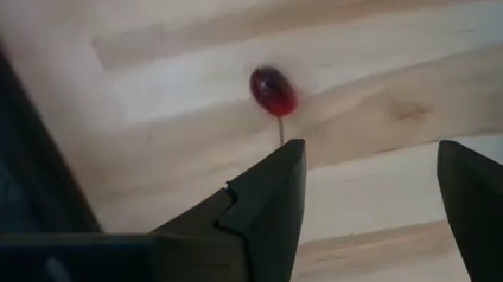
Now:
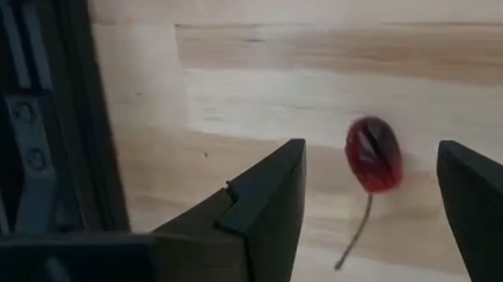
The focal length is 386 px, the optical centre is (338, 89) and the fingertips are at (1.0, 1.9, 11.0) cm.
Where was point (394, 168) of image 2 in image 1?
[290, 98]
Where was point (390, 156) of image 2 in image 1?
[285, 90]
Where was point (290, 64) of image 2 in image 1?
[196, 47]
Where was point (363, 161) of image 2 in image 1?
[266, 98]
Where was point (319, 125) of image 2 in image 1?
[229, 85]
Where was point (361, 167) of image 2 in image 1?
[266, 103]
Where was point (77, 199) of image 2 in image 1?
[47, 207]
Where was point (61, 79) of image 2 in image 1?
out of view
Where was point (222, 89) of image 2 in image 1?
[147, 82]
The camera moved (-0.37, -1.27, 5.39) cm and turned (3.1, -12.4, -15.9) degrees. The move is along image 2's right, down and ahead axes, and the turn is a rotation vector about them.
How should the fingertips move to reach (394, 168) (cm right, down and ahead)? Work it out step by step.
Match in image 1: (290, 98)
Lens distortion: small
Corrected for the turn = (290, 98) rotated by (-3.1, 12.4, 15.9) degrees = (369, 117)
Parallax in y = 117 - 168 = -51 px
Pixels from centre = 117 - 89 = 28 px
Depth = (focal length · move down - pixels from centre · move ahead) / parallax = (386 · (-1.27) - 28 · 5.39) / (-51) = (-490.22 - 150.92) / (-51) = -641.14 / (-51) = 12.6 cm
Right of the camera = (x - centre x) · depth / focal length = (394 - 338) · 12.6 / 386 = 1.8 cm
Down from the camera = (y - centre y) · depth / focal length = (168 - 89) · 12.6 / 386 = 2.6 cm
Offset = (right, down, depth) - fingertips = (1.8, 2.6, 12.6) - (1.0, 1.9, 11.0) = (0.8, 0.7, 1.6) cm
If I closed now, would that point be between the fingertips? maybe
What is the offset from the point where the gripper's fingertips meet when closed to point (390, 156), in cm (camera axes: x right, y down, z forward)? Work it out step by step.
Match in image 1: (285, 90)
Lens distortion: small
Corrected for the turn = (285, 90) rotated by (-3.1, 12.4, 15.9) degrees = (367, 108)
Parallax in y = 108 - 156 = -48 px
Pixels from centre = 108 - 89 = 19 px
Depth = (focal length · move down - pixels from centre · move ahead) / parallax = (386 · (-1.27) - 19 · 5.39) / (-48) = (-490.22 - 102.41) / (-48) = -592.63 / (-48) = 12.3 cm
Right of the camera = (x - centre x) · depth / focal length = (390 - 338) · 12.3 / 386 = 1.7 cm
Down from the camera = (y - centre y) · depth / focal length = (156 - 89) · 12.3 / 386 = 2.1 cm
Offset = (right, down, depth) - fingertips = (1.7, 2.1, 12.3) - (1.0, 1.9, 11.0) = (0.7, 0.2, 1.3) cm
If I closed now, would that point be between the fingertips? maybe
